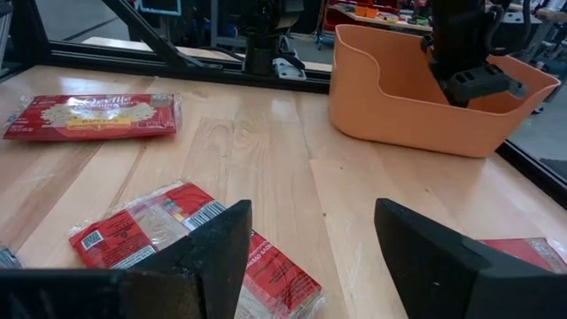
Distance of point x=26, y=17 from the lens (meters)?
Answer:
Looks like 0.411 m.
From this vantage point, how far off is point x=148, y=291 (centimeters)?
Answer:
Depth: 4.1 cm.
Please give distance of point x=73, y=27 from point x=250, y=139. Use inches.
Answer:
They're about 147.2 in apart.
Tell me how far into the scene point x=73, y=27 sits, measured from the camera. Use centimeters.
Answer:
The camera is 303.1 cm from point x=73, y=27.
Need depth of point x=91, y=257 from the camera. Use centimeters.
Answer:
Its depth is about 19.5 cm.
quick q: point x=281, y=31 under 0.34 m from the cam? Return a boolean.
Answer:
False
